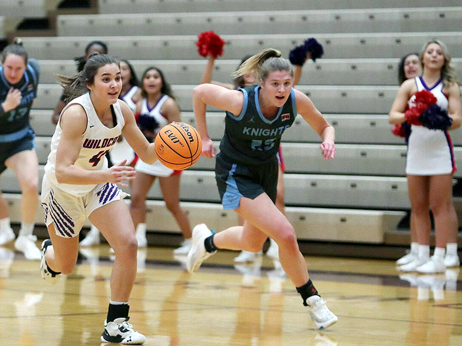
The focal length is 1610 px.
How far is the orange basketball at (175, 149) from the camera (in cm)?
883.6
